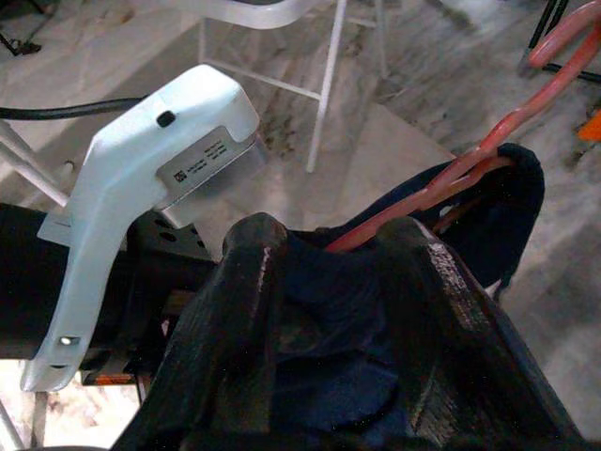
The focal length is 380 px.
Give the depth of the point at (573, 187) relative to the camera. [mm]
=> Somewhere near 839 millimetres.
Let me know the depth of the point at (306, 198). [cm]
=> 92.5 centimetres, roughly.
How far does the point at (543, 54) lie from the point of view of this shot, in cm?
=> Roughly 17.3 centimetres from the viewpoint.
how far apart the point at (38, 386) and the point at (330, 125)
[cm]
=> About 98.5 centimetres apart.
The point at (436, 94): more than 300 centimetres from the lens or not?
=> No.
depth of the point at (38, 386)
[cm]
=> Roughly 12.4 centimetres.
